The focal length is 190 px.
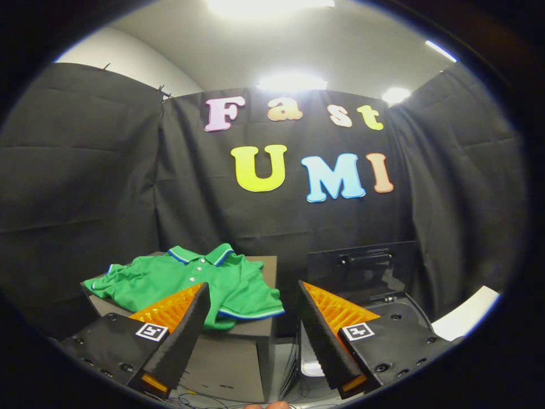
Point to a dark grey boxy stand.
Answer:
(235, 358)

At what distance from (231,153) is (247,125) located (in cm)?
23.4

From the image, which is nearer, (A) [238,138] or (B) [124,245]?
(B) [124,245]

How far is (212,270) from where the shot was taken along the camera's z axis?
31.1 centimetres

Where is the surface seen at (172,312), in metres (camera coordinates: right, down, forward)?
(-0.060, 0.076, 0.083)

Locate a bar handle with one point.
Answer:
(369, 257)

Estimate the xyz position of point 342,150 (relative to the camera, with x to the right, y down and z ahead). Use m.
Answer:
(0.439, -0.383, 1.058)

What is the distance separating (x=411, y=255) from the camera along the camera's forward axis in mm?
434

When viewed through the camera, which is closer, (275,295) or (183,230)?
(275,295)

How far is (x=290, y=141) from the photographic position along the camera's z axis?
3.492 feet

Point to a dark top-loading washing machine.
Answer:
[402,310]

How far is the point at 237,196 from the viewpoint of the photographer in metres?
1.013

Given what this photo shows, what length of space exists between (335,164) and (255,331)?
1055 mm

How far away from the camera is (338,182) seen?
102.6 centimetres

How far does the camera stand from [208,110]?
3.372ft

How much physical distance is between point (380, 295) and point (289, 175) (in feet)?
2.704

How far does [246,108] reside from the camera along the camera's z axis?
1.060 meters

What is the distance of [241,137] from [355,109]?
0.893 metres

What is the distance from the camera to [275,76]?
79.41 inches

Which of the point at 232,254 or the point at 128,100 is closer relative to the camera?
the point at 232,254
